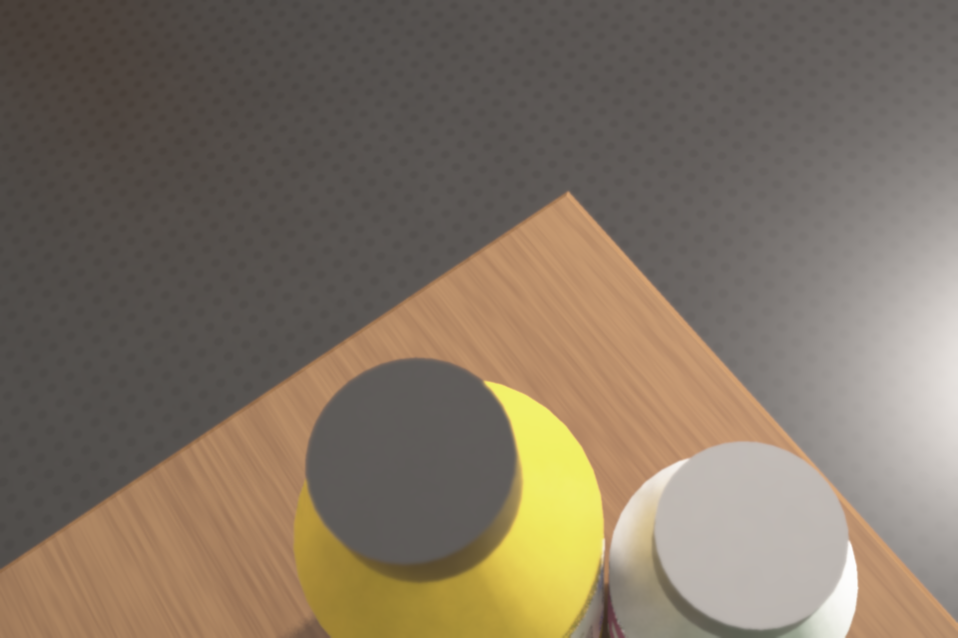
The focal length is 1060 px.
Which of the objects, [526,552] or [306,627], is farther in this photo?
[306,627]

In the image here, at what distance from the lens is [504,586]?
0.16m

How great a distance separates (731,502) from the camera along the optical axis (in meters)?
0.17

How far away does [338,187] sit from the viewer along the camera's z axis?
117.0cm

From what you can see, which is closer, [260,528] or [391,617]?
[391,617]

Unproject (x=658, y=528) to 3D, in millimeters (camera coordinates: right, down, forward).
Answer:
(29, 34, 170)

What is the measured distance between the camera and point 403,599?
16.0 cm

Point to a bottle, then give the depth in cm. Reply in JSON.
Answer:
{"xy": [447, 512], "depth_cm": 14.5}

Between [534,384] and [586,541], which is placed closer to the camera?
[586,541]

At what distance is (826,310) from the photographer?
3.437 ft

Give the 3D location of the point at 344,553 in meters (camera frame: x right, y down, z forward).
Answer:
(-0.021, 0.036, 0.162)

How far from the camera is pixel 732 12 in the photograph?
1214 millimetres

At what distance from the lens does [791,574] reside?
0.17 m

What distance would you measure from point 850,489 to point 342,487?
90.8 centimetres

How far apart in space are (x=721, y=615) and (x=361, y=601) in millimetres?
55

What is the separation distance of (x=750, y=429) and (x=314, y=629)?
0.12 m

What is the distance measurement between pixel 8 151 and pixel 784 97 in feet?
2.91

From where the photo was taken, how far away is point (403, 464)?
0.15 metres
